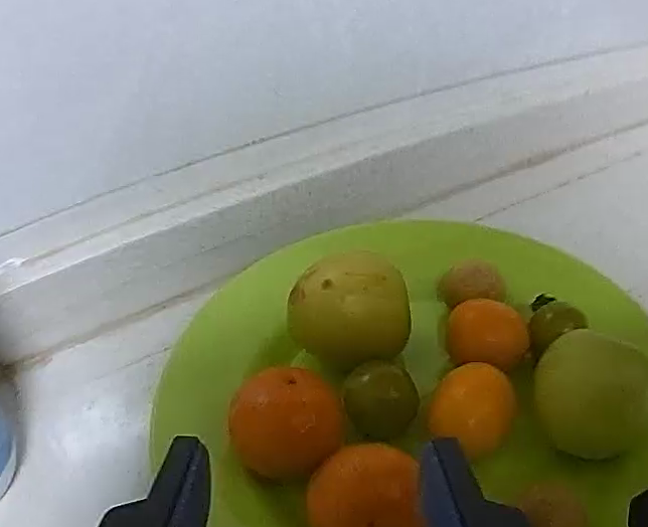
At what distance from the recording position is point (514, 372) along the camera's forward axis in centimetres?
24.4

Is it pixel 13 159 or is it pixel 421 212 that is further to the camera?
pixel 421 212

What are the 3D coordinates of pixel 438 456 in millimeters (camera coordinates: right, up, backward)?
(21, -36, -110)

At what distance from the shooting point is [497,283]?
0.269m

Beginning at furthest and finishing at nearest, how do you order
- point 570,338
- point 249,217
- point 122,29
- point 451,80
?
point 451,80
point 249,217
point 122,29
point 570,338

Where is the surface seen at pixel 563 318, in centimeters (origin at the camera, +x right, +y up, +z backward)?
(10.0, -2.2, -24.3)

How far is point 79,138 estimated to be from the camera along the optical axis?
0.828 feet

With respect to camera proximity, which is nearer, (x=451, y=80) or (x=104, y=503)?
(x=104, y=503)

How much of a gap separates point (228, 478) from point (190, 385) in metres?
0.045

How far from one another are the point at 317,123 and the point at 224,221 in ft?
0.230

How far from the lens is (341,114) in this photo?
1.043 feet

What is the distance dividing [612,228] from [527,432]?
0.553 ft

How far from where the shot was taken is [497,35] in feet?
1.115

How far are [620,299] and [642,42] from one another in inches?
10.38

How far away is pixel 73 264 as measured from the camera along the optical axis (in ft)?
0.881

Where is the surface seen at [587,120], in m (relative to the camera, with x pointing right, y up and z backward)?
(0.186, 0.103, -0.402)

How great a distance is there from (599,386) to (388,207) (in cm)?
17.8

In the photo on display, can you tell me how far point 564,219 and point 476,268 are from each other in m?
0.113

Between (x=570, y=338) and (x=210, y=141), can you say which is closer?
(x=570, y=338)

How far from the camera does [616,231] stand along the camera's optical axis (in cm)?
34.0

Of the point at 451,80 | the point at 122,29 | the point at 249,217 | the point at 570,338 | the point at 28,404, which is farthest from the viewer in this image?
the point at 451,80

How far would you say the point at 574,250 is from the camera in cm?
32.6

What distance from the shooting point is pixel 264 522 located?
200 millimetres
